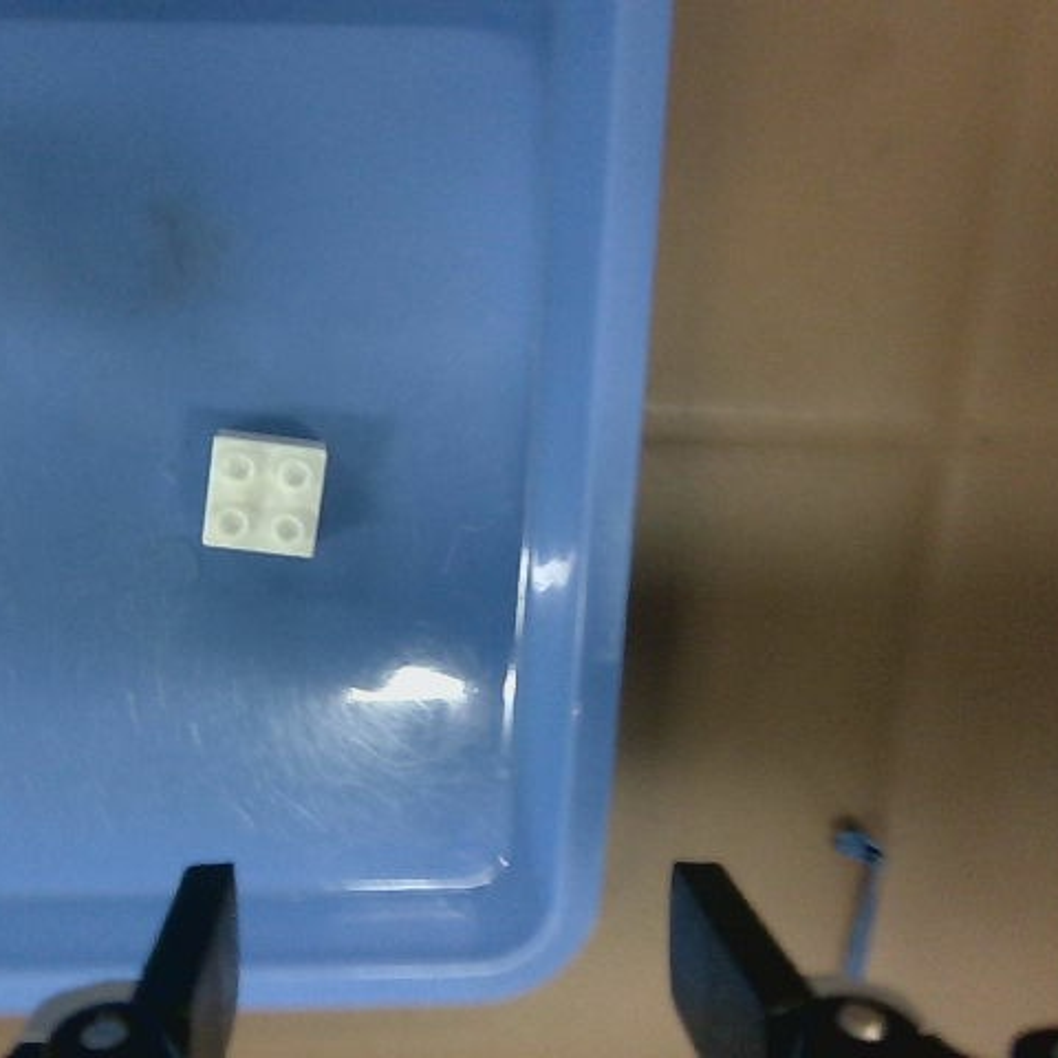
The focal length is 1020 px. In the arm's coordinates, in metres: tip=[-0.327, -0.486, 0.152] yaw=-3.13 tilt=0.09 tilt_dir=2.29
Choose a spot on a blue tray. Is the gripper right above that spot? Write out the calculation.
Blue tray: pixel (12, 247)
Going straight down, the gripper lands at: (394, 621)
Error right in the picture ~ -0.108 m
Error up in the picture ~ 0.115 m
Picture right, in the arm's axes = (cos(yaw), sin(yaw)) = (cos(-3.13), sin(-3.13)) = (-1.000, -0.012)
Picture up, in the arm's axes = (-sin(yaw), cos(yaw)) = (0.012, -1.000)
Move = error right * picture right + error up * picture up = -0.108 * (-1.000, -0.012) + 0.115 * (0.012, -1.000) = (0.109, -0.114) m
Target = tip + move = (-0.327, -0.486) + (0.109, -0.114) = (-0.218, -0.600) m
Distance to move = sqrt(0.109**2 + (-0.114)**2) = 0.158 m
Lined up (within 0.02 m)? 0.158 >= 0.02, so no
